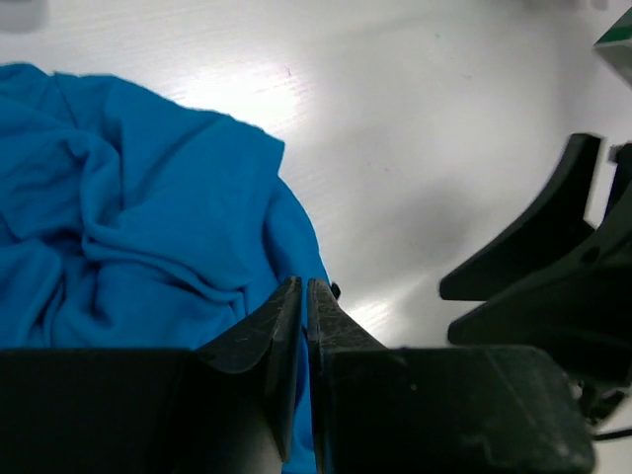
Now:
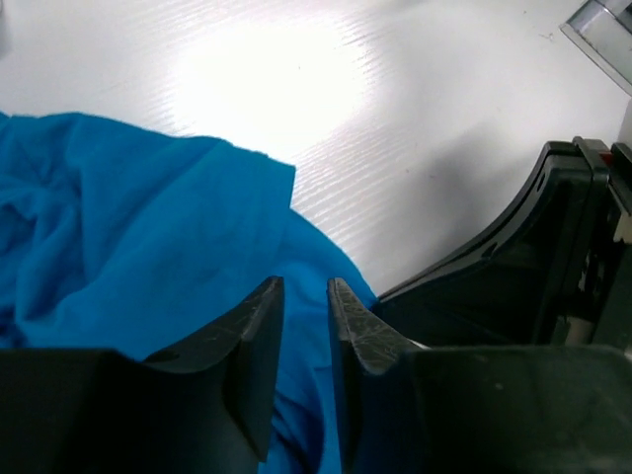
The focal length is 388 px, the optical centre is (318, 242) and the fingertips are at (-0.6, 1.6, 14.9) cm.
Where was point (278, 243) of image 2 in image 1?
[268, 201]
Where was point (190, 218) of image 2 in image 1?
[206, 170]
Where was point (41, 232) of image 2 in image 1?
[93, 165]
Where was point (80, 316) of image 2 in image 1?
[137, 226]
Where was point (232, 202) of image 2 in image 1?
[236, 163]
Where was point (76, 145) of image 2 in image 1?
[114, 101]
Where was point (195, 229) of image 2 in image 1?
[210, 180]
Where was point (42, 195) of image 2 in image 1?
[92, 136]
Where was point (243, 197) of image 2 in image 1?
[244, 160]
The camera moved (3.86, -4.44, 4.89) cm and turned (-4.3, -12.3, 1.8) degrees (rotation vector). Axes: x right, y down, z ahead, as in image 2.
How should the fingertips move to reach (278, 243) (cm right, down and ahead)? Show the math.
Match in image 1: (268, 201)
Lens distortion: small
Corrected for the turn = (268, 201) rotated by (4.3, 12.3, -1.8) degrees = (350, 172)
Parallax in x = 350 - 278 = 72 px
Pixels from centre = 350 - 318 = 32 px
Depth = (focal length × move right - pixels from centre × move ahead) / parallax = (388 × 3.86 - 32 × 4.89) / 72 = (1497.68 - 156.48) / 72 = 1341.2 / 72 = 18.6 cm
Right of the camera = (x - centre x) × depth / focal length = (278 - 318) × 18.6 / 388 = -1.9 cm
Down from the camera = (y - centre y) × depth / focal length = (243 - 242) × 18.6 / 388 = 0.0 cm
From the fingertips = (right, down, depth) - fingertips = (-1.9, 0.0, 18.6) - (-0.6, 1.6, 14.9) = (-1.3, -1.6, 3.7) cm
Would closing now pinch that exact spot? no
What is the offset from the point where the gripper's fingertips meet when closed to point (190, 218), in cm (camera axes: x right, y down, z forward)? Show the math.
Match in image 1: (206, 170)
Lens distortion: small
Corrected for the turn = (206, 170) rotated by (4.3, 12.3, -1.8) degrees = (289, 145)
Parallax in x = 289 - 190 = 99 px
Pixels from centre = 289 - 318 = -29 px
Depth = (focal length × move right - pixels from centre × move ahead) / parallax = (388 × 3.86 - (-29) × 4.89) / 99 = (1497.68 - (-141.81)) / 99 = 1639.49 / 99 = 16.6 cm
Right of the camera = (x - centre x) × depth / focal length = (190 - 318) × 16.6 / 388 = -5.5 cm
Down from the camera = (y - centre y) × depth / focal length = (218 - 242) × 16.6 / 388 = -1.0 cm
From the fingertips = (right, down, depth) - fingertips = (-5.5, -1.0, 16.6) - (-0.6, 1.6, 14.9) = (-4.9, -2.6, 1.7) cm
Would closing now pinch that exact spot? no
